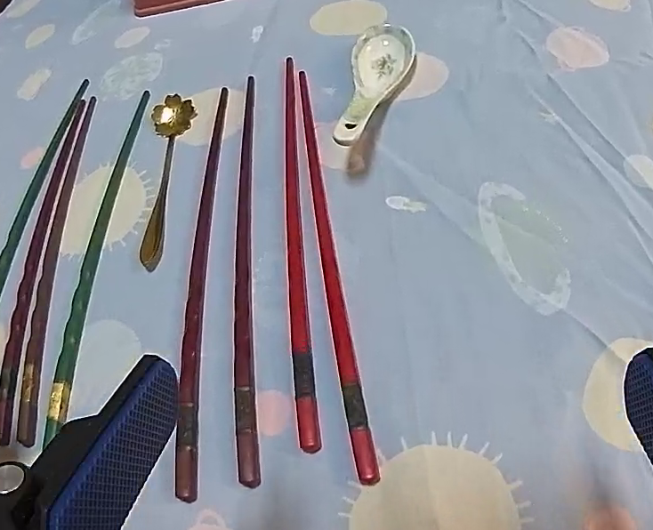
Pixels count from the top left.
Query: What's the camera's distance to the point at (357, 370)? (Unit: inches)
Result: 8.6 inches.
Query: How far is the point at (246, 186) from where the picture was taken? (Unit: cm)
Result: 28.1 centimetres.
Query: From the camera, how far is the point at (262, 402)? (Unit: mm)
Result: 218 millimetres.
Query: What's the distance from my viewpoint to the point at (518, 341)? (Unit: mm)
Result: 211 millimetres.
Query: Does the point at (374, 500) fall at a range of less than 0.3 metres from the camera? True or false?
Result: True.
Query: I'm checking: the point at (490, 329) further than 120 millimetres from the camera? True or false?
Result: True.
